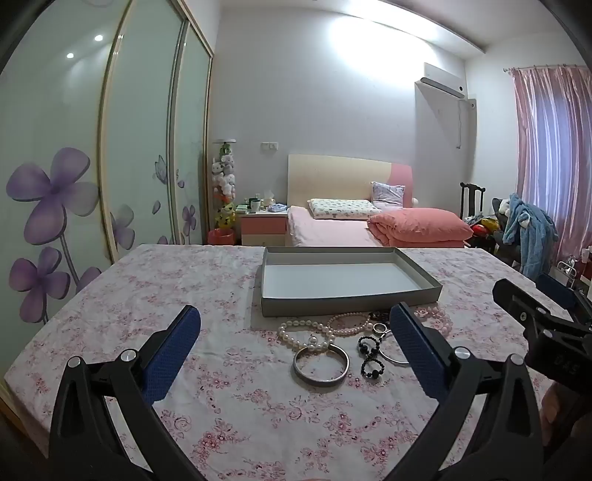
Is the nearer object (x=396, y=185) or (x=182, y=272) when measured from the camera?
(x=182, y=272)

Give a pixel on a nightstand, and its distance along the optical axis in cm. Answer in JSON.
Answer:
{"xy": [263, 226], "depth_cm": 215.2}

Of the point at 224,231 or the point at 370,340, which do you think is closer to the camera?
the point at 370,340

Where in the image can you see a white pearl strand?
[302, 333]

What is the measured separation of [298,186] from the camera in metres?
2.33

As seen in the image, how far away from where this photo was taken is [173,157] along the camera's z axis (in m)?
1.38

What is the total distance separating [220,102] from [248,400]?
256.8 centimetres

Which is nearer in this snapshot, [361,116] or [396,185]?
[361,116]

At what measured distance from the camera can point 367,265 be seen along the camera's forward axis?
0.51m

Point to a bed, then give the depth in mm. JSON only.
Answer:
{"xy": [370, 226], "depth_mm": 1761}

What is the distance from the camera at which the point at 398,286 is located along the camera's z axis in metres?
0.42

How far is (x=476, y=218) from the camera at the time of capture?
78.74 inches

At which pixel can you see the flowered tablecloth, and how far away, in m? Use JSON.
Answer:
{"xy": [237, 414], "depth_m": 0.171}

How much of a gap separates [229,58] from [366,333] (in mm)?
2777

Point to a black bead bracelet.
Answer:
(370, 357)

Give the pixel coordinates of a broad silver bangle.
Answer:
[321,365]

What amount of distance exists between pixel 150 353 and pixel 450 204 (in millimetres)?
3417

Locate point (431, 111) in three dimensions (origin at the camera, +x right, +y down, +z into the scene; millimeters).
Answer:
(1750, -1661, 2219)

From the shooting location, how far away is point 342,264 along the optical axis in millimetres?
514

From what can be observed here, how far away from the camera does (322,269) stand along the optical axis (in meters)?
0.49

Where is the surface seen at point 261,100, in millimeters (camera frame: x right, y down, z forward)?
(-361, -1472, 2066)

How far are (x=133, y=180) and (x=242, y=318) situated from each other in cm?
112.4

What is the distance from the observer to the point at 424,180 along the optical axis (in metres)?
2.49
